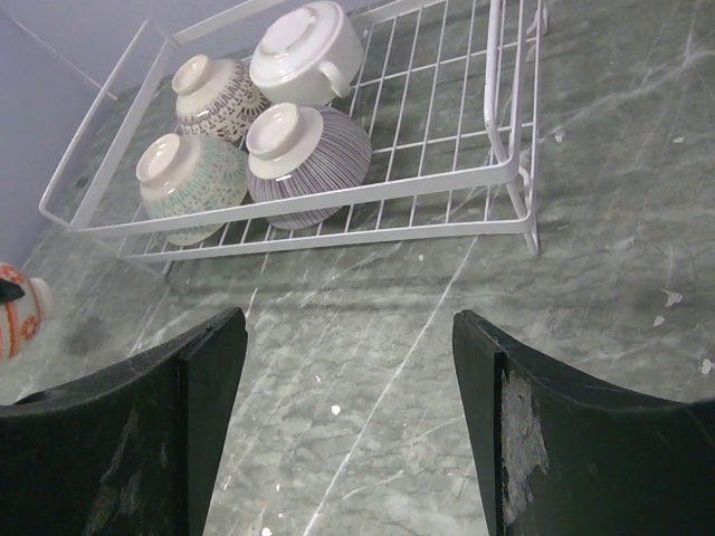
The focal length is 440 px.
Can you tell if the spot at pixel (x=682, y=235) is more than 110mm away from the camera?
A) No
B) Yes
B) Yes
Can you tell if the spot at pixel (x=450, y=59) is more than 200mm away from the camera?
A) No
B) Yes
B) Yes
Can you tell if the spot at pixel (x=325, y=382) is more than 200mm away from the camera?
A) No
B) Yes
B) Yes
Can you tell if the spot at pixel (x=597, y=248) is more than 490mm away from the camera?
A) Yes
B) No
B) No
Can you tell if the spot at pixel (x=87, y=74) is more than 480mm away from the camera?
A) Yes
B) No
A) Yes
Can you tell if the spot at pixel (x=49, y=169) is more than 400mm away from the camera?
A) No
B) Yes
B) Yes
